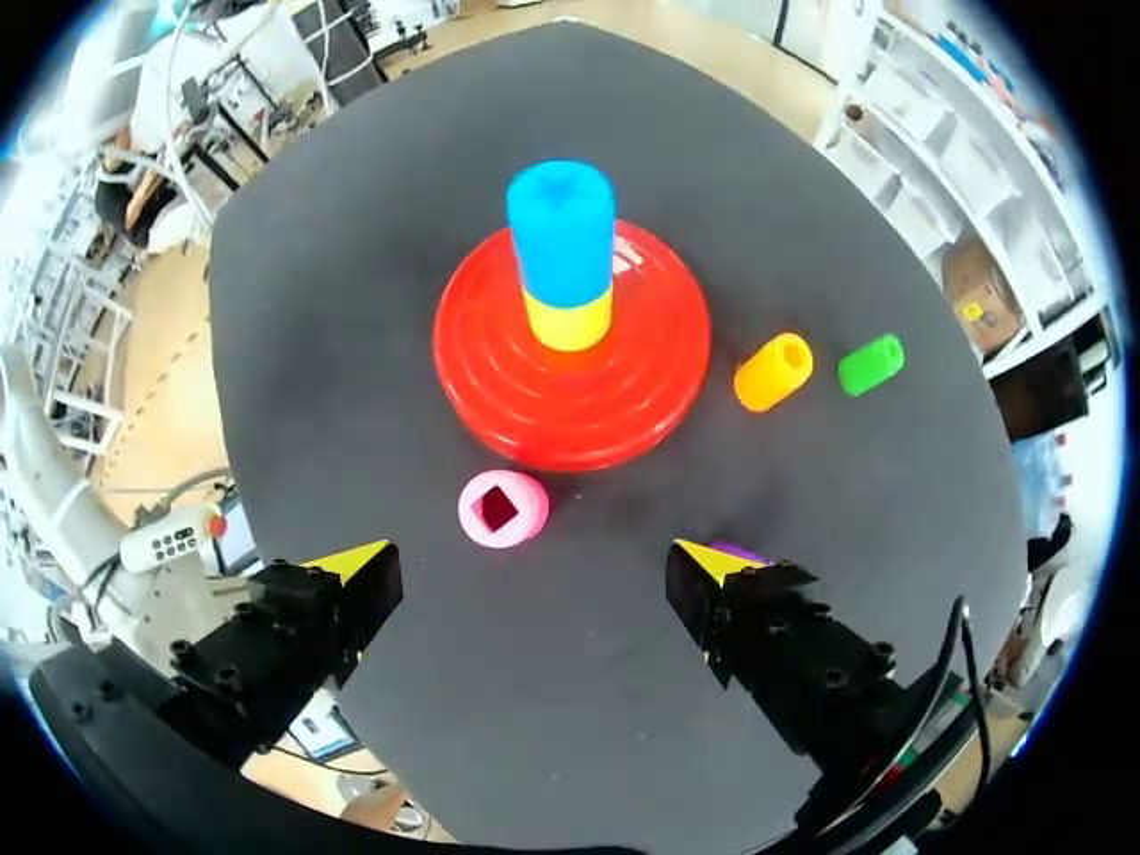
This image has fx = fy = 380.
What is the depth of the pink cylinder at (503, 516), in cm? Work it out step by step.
Real size ≈ 3.5 cm
Edges: (503, 471), (503, 547)
Apparent size = 547 - 471 = 76 px
Depth = focal length * real size / apparent size = 380 * 3.5 / 76 = 17.5 cm
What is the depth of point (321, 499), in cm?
22.7
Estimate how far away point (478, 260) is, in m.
0.228
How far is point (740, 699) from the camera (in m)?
0.168
